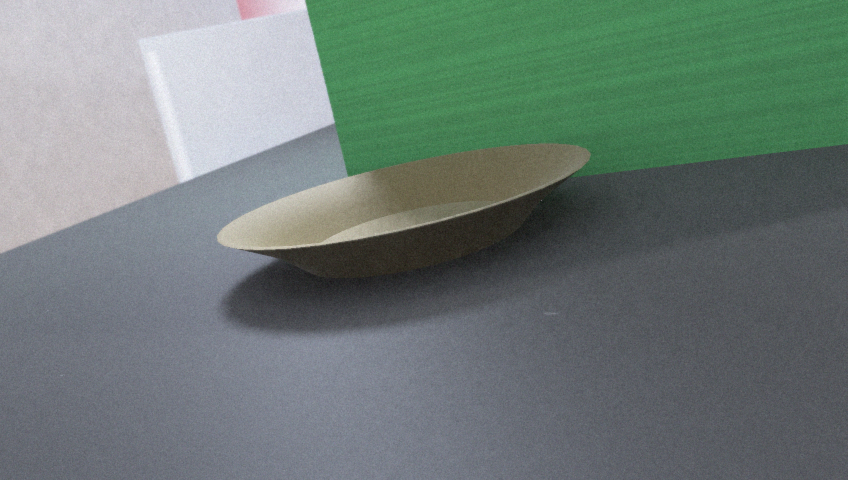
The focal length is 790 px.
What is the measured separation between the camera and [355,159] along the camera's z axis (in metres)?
0.418

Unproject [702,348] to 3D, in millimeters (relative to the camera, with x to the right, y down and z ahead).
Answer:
(58, 23, 165)

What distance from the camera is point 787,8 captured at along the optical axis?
30.7 centimetres

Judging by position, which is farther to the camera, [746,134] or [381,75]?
[381,75]

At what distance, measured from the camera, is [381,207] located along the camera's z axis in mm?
359

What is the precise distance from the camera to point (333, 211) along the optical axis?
0.355 meters

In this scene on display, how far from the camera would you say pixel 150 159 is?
409.3cm

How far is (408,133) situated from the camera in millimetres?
399

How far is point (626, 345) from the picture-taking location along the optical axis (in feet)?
0.574

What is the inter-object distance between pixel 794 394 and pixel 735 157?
213 millimetres

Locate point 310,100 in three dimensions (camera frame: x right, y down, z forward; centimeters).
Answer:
(-26.4, -32.5, 183.6)

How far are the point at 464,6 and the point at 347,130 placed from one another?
3.63 inches

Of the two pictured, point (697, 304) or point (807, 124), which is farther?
point (807, 124)

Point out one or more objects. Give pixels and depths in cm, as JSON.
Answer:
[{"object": "plate", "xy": [407, 207], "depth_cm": 35.7}]

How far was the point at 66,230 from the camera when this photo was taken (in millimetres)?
587

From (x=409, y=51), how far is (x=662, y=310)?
9.16 inches

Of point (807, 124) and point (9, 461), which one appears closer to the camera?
point (9, 461)

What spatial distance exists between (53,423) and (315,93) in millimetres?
1688
